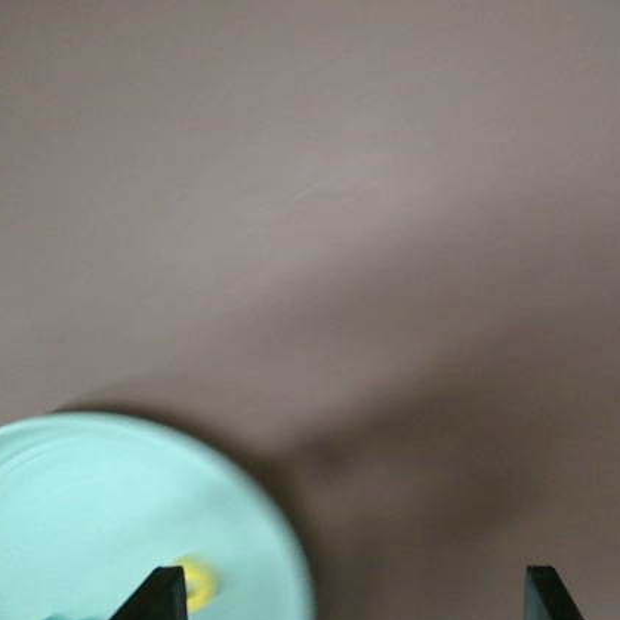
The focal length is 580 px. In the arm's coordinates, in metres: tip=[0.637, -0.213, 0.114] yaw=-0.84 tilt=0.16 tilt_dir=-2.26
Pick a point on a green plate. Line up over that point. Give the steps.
Green plate: at (45, 518)
Spot straight below the gripper: (366, 429)
Gap right in the picture ≈ -0.159 m
Gap up in the picture ≈ -0.038 m
Picture right, in the arm's axes = (cos(yaw), sin(yaw)) = (cos(-0.84), sin(-0.84)) = (0.667, -0.745)
Picture up, in the arm's axes = (-sin(yaw), cos(yaw)) = (0.745, 0.667)
Move = gap right × picture right + gap up × picture up = -0.159 × (0.667, -0.745) + (-0.038) × (0.745, 0.667) = (-0.134, 0.093) m
New position = tip + move = (0.637, -0.213) + (-0.134, 0.093) = (0.503, -0.120) m
Distance to move = √((-0.134)² + 0.093²) = 0.163 m
Lined up before the move (within 0.02 m)? 0.163 ≥ 0.02, so no
